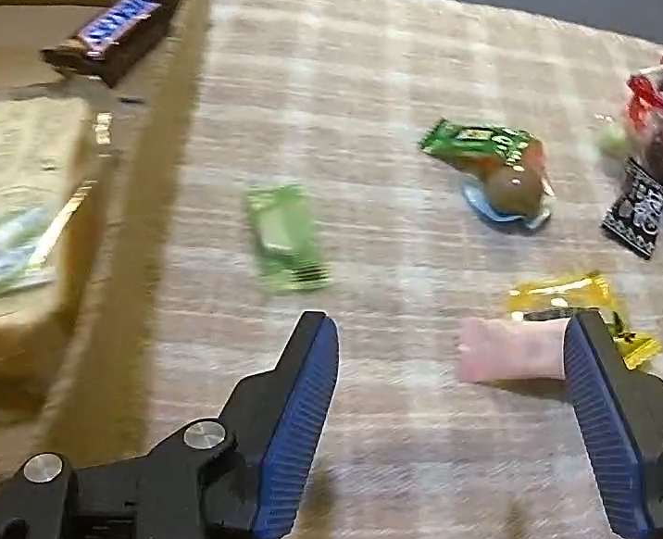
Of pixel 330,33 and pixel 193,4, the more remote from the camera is pixel 330,33.
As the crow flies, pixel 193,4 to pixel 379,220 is 0.114 m.
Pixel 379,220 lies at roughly 0.227 m from the camera.
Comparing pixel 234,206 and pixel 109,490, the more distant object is pixel 234,206.
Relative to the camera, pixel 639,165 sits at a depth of 0.252 m.
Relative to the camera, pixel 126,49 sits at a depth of 0.237 m.
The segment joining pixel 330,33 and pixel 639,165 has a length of 0.178 m.
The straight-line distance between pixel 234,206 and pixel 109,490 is 0.156 m.
